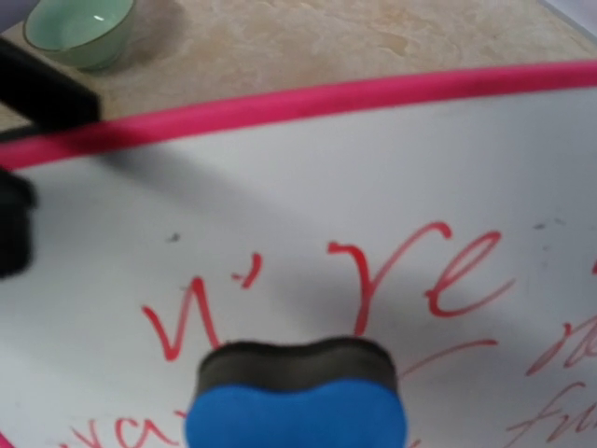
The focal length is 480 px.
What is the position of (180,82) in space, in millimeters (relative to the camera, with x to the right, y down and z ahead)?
(-111, -139, 449)

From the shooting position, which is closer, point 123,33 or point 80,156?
point 80,156

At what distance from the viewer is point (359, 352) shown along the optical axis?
85 millimetres

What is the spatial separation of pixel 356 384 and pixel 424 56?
440 millimetres

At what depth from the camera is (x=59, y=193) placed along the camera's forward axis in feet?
0.309

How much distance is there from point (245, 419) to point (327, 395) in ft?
0.045

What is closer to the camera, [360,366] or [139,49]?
[360,366]

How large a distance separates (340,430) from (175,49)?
0.471 meters

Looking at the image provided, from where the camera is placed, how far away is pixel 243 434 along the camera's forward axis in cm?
7.3

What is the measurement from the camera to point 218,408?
0.240 feet

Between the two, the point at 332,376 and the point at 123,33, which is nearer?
the point at 332,376

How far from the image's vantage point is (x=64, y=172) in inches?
3.67

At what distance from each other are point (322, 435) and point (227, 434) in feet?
0.050

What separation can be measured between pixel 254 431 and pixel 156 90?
0.428 meters

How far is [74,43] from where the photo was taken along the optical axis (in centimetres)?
45.8

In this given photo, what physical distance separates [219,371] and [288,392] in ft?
0.046

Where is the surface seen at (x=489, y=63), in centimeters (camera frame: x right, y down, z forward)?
(19.6, -16.2, 44.4)

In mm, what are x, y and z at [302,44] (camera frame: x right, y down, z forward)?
(9, -182, 463)

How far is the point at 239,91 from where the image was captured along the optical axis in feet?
1.445

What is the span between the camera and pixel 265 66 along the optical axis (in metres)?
0.452

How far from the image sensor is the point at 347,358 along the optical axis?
82mm
